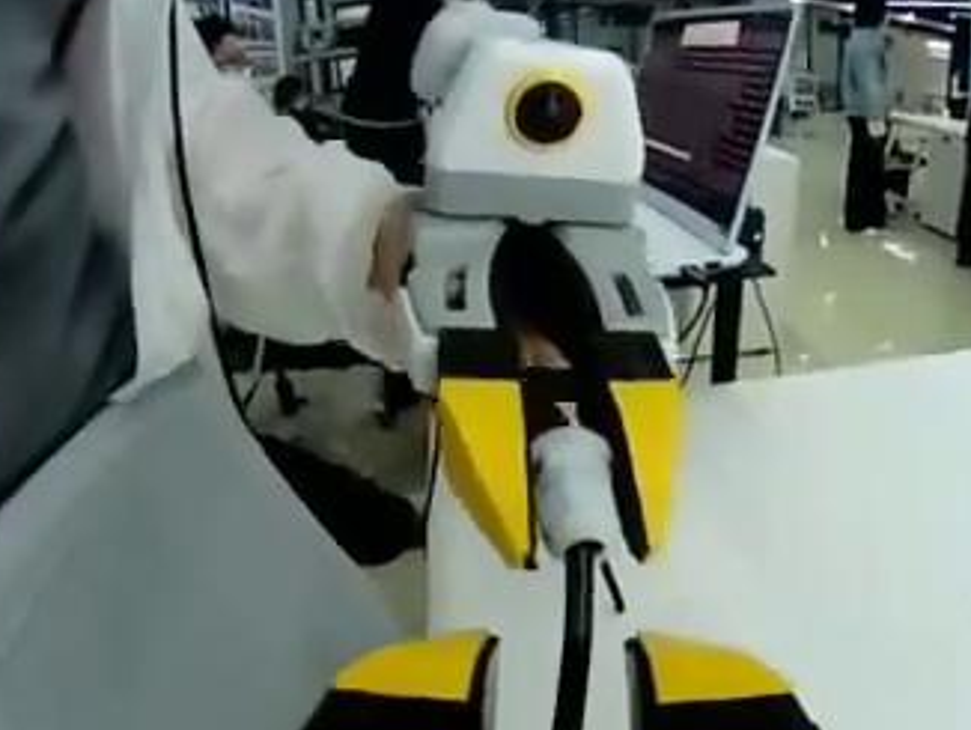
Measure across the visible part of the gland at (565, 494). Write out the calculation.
Real span: about 1.9 cm
Edges: (535, 500), (611, 486)
Apparent span = sqrt((611 - 535)^2 + (500 - 486)^2) = 77 px
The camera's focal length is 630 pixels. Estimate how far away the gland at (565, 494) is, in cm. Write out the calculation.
Depth = focal length * real span / apparent span = 630 * 1.9 / 77 = 15.5 cm
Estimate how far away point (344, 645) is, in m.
0.307
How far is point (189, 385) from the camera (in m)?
0.264
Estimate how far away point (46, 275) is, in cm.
18.0
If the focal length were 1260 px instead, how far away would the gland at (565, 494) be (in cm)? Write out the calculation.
Depth = focal length * real span / apparent span = 1260 * 1.9 / 77 = 31.1 cm
